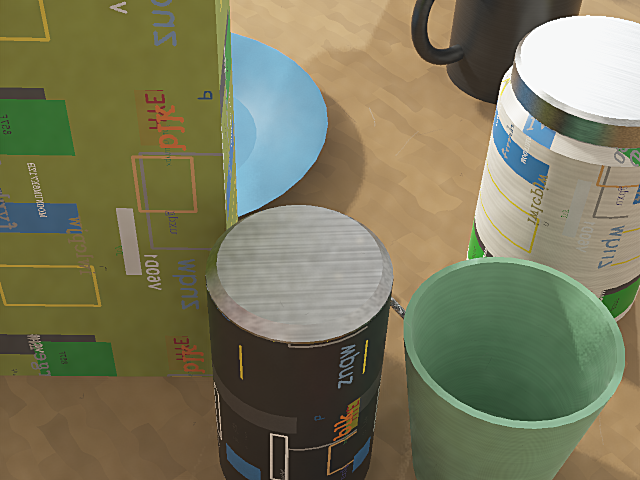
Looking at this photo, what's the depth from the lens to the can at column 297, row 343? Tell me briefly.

31.6 cm from the camera.

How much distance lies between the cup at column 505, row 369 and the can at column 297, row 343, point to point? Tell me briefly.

Close to 13.8 cm.

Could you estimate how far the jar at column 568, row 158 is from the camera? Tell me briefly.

Close to 39.7 cm.

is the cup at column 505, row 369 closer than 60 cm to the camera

yep

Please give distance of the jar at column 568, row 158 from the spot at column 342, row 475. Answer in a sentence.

I get 15.8 cm.

